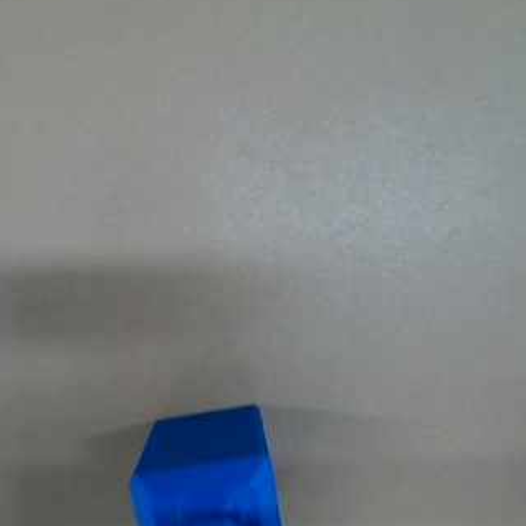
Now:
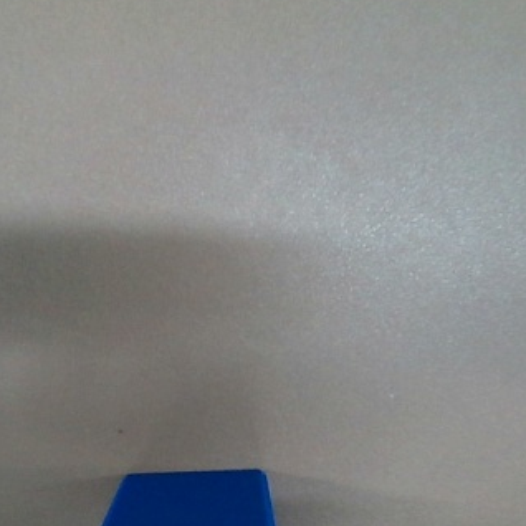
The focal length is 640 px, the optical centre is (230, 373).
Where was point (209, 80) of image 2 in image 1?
[188, 125]
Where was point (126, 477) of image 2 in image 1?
[156, 421]
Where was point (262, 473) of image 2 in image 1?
[255, 407]
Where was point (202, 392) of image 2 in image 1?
[206, 353]
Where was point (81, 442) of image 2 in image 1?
[121, 399]
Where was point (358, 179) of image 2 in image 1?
[303, 185]
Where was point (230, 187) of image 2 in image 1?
[211, 201]
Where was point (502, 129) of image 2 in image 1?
[403, 138]
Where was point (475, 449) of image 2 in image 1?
[413, 375]
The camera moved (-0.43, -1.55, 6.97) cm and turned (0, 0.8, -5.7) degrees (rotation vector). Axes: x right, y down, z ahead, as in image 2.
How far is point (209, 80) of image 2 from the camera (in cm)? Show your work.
Match in image 1: (188, 125)
Lens distortion: small
Without the rotation = (188, 125) rotated by (0, -0.8, 5.7) degrees = (204, 121)
Parallax in y = 121 - 80 = 41 px
Pixels from centre = 121 - 373 = -252 px
Depth = (focal length * move down - pixels from centre * move ahead) / parallax = (640 * (-1.55) - (-252) * 6.97) / 41 = (-992 - (-1756.44)) / 41 = 764.44 / 41 = 18.6 cm
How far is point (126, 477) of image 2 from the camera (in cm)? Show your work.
Match in image 1: (156, 421)
Lens distortion: small
Without the rotation = (156, 421) rotated by (0, -0.8, 5.7) degrees = (143, 413)
Parallax in y = 413 - 477 = -64 px
Pixels from centre = 413 - 373 = 40 px
Depth = (focal length * move down - pixels from centre * move ahead) / parallax = (640 * (-1.55) - 40 * 6.97) / (-64) = (-992 - 278.8) / (-64) = -1270.8 / (-64) = 19.9 cm
